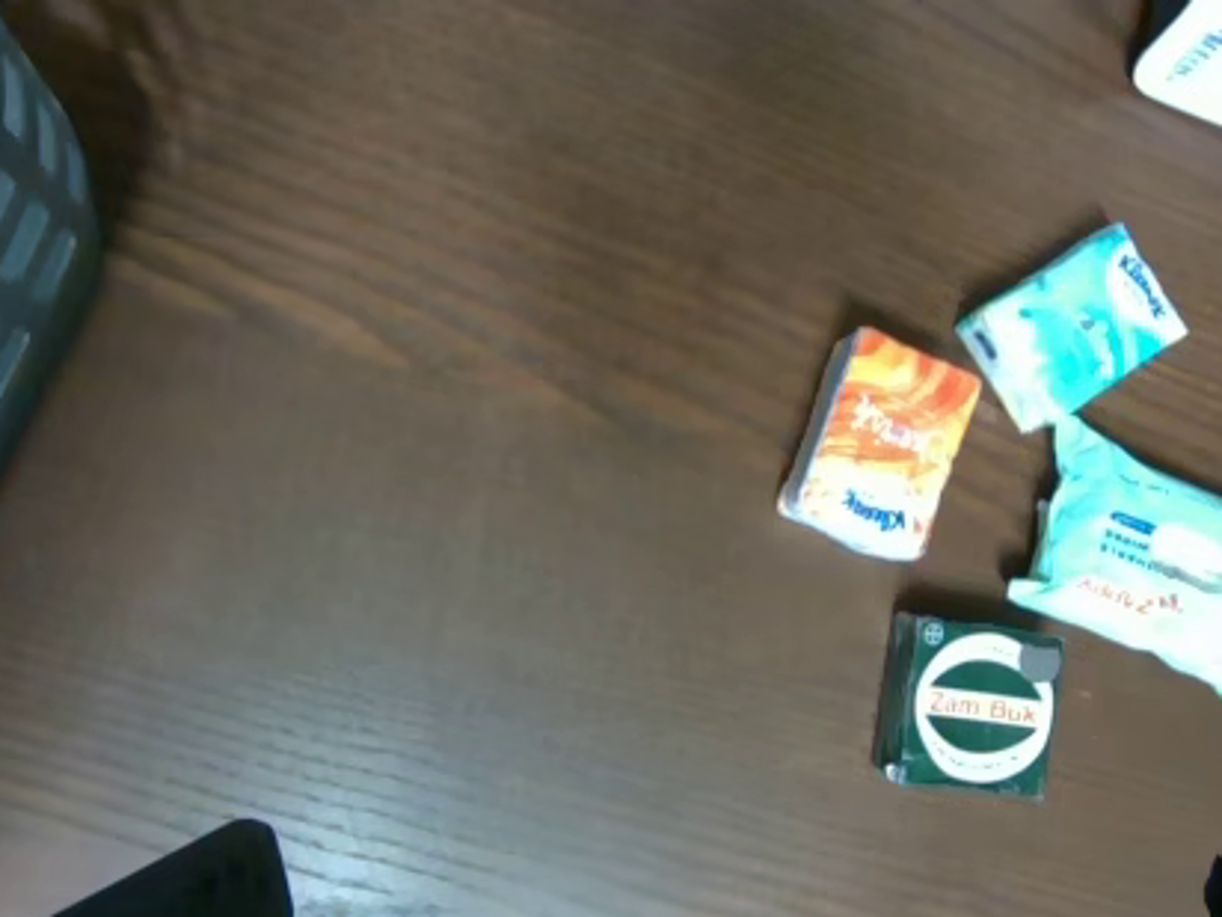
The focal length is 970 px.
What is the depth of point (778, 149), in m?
0.374
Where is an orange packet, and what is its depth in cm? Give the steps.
Location: (894, 405)
Edge pixels: (844, 543), (916, 351)
Span in pixels = sqrt((916 - 844)^2 + (543 - 351)^2) = 205 px
Actual span: about 7.5 cm
Distance from the camera = focal length * actual span / span in pixels = 970 * 7.5 / 205 = 35.5 cm
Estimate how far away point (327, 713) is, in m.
0.333
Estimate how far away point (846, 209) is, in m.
0.379
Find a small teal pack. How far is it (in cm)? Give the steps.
Location: (1066, 336)
Edge pixels: (992, 382), (1154, 277)
Span in pixels = sqrt((1154 - 992)^2 + (382 - 277)^2) = 193 px
Actual span: about 7.6 cm
Distance from the camera = focal length * actual span / span in pixels = 970 * 7.6 / 193 = 38.2 cm
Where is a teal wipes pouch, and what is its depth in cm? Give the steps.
Location: (1170, 568)
Edge pixels: (1124, 642), (1197, 490)
Span in pixels = sqrt((1197 - 1124)^2 + (642 - 490)^2) = 169 px
Actual span: about 6.6 cm
Distance from the camera = focal length * actual span / span in pixels = 970 * 6.6 / 169 = 37.9 cm
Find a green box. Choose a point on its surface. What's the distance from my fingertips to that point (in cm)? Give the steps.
Where the fingertips would meet: pixel (731, 877), depth: about 9.5 cm
Green box: pixel (965, 713), depth: about 35.9 cm
Forward = object depth - fingertip depth = 35.9 - 9.5 = 26.4 cm
Right of the fingertips: about 8.5 cm
Down from the fingertips: about 3.2 cm
Straight-line distance = sqrt(forward^2 + right^2 + down^2) = sqrt(26.4^2 + 8.5^2 + 3.2^2) = 27.9 cm
